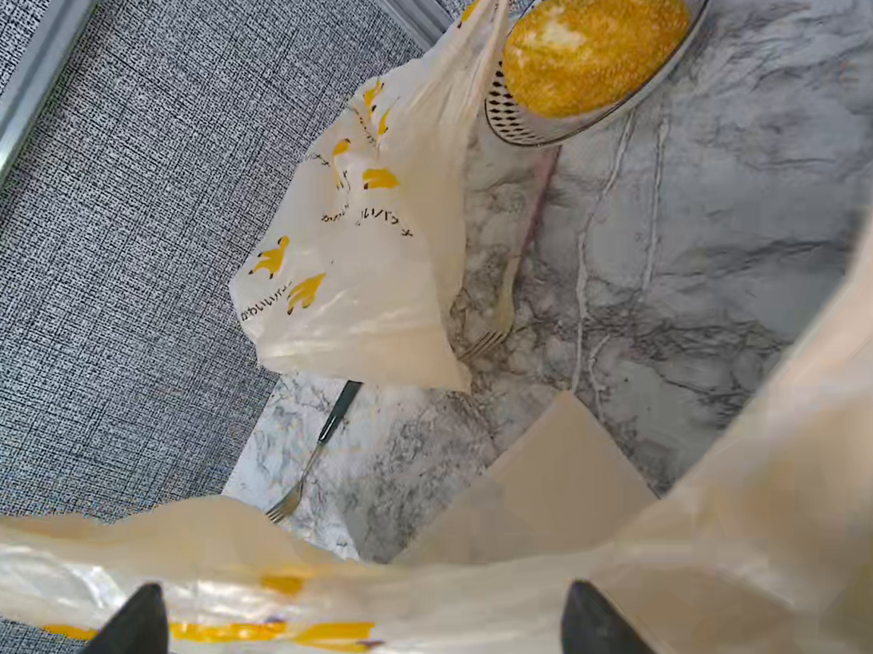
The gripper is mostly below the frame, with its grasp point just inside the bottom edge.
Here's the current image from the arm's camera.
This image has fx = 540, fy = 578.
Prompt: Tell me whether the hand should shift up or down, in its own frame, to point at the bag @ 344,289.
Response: You'd move down.

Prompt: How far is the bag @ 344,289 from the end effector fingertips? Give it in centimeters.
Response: Something like 35.4 cm.

